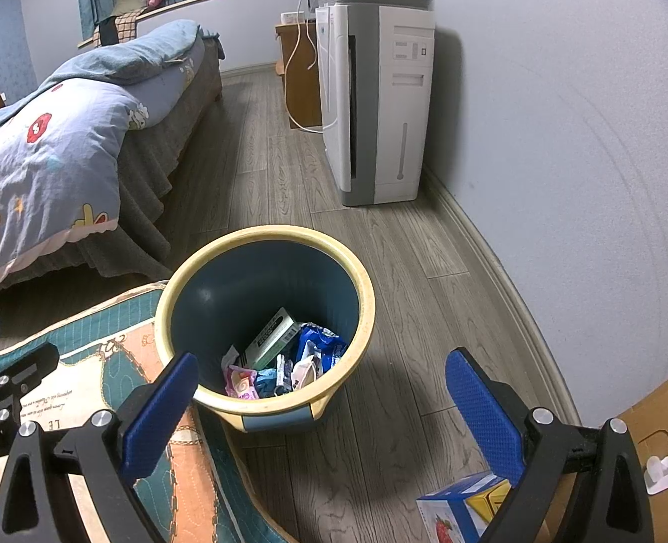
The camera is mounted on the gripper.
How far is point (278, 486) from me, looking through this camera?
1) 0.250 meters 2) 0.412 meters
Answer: 2
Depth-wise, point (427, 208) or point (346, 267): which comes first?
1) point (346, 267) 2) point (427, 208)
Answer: 1
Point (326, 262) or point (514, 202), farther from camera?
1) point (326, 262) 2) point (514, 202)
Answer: 2
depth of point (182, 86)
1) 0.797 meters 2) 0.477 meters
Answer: 1
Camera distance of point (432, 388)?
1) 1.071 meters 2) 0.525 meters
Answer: 2
